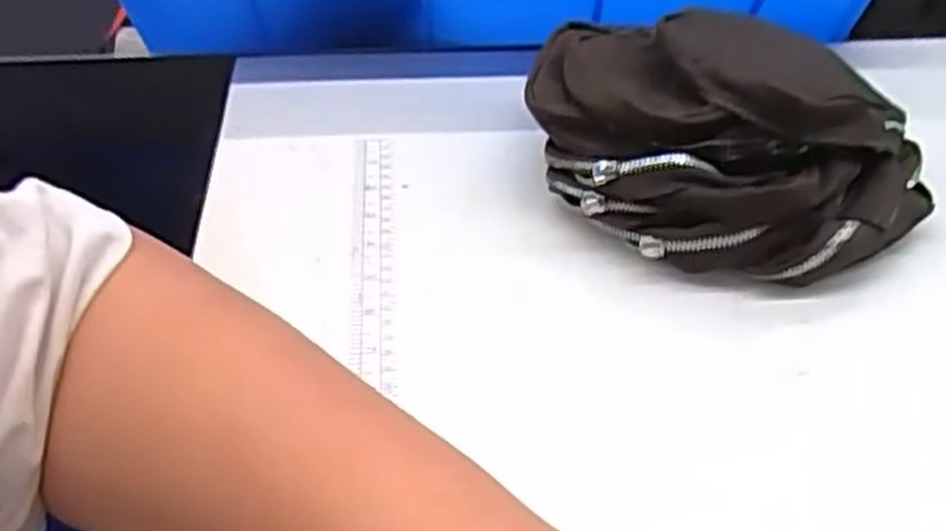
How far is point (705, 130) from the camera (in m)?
0.41
